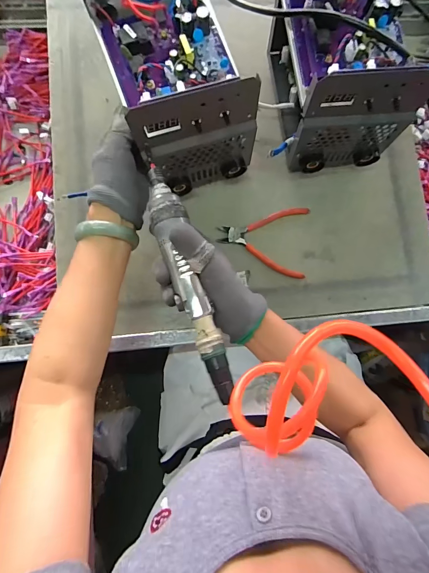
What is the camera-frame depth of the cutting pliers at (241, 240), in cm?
52.9
